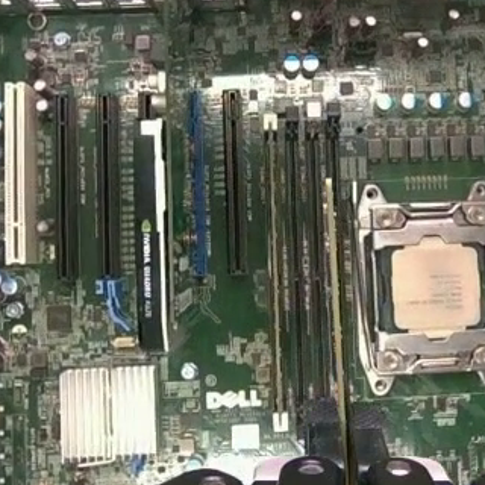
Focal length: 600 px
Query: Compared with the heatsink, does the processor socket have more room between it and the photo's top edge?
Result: no
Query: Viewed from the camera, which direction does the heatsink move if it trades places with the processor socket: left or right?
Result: right
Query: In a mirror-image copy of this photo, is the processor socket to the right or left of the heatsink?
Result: left
